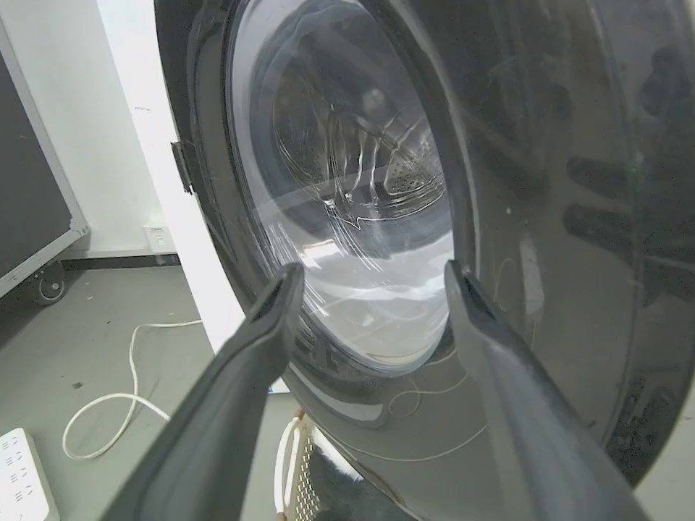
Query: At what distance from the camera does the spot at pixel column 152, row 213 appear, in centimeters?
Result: It's about 114.7 cm away.
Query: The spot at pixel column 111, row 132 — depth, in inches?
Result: Somewhere near 40.3 in.
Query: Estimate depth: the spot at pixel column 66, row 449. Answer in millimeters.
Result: It's about 675 mm away.
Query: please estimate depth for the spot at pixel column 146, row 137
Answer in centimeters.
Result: Somewhere near 44.5 cm.
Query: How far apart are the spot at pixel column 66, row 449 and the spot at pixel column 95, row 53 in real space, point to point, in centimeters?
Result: Best guess: 91.6 cm.
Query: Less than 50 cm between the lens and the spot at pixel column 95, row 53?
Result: No.
